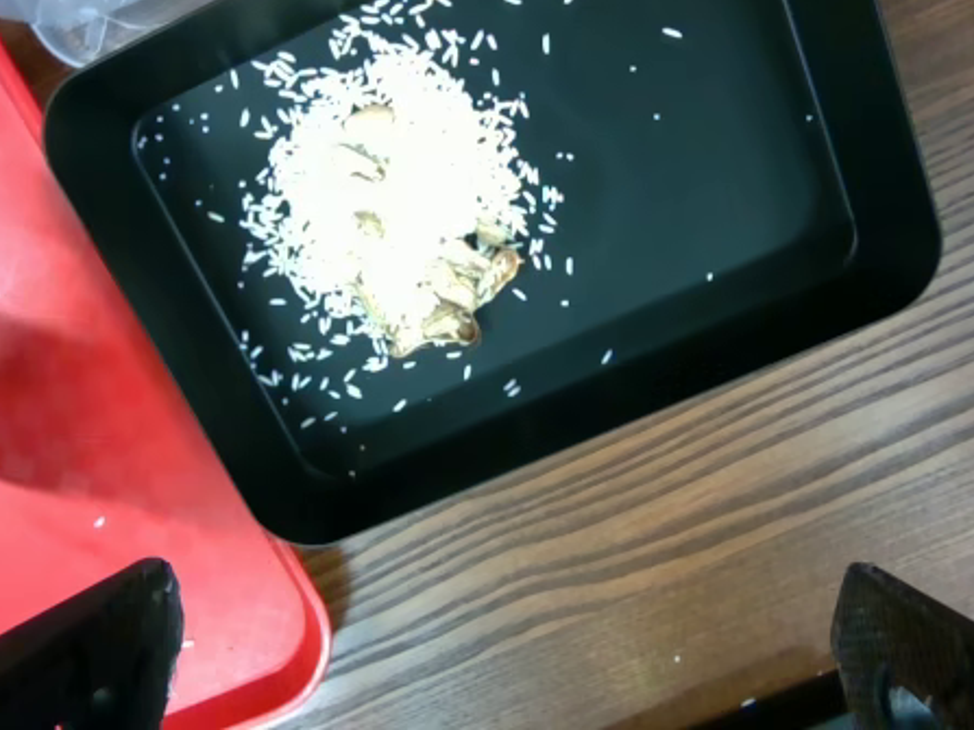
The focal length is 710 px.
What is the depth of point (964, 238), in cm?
28.1
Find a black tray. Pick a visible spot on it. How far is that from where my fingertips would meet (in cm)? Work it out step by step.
Where the fingertips would meet: pixel (504, 595), depth ≈ 9.5 cm
Black tray: pixel (746, 227), depth ≈ 27.7 cm
Ahead = object depth - fingertip depth = 27.7 - 9.5 = 18.2 cm
Right of the fingertips ≈ 9.5 cm
Down from the fingertips ≈ -7.7 cm
Total distance = √(ahead² + right² + down²) = √(18.2² + 9.5² + (-7.7)²) = 21.9 cm
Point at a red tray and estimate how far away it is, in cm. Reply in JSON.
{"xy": [68, 482], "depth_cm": 30.3}
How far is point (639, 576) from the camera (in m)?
0.317
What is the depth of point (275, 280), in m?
0.281
